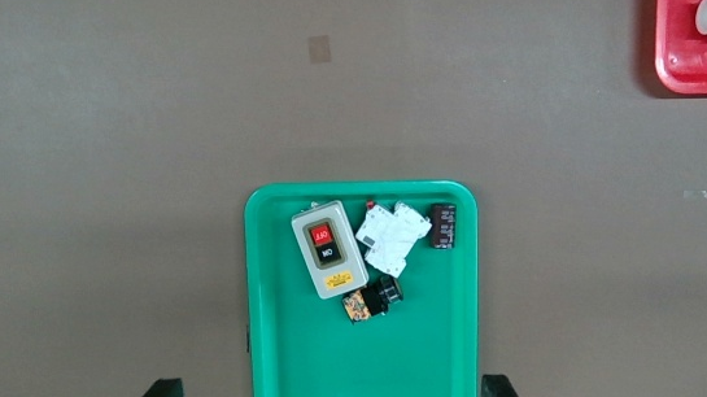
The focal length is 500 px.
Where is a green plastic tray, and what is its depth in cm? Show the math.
Position in the image: (382, 385)
Edge pixels: (250, 320), (476, 317)
Size in pixels = √((476 - 250)² + (320 - 317)²) = 226 px
True size ≈ 26.6 cm
Distance = focal length · true size / size in pixels = 500 · 26.6 / 226 = 58.8 cm
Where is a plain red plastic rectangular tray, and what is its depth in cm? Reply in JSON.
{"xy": [695, 66], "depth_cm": 57.6}
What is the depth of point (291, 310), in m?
0.61
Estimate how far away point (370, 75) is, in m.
0.58
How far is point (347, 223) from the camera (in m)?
0.55
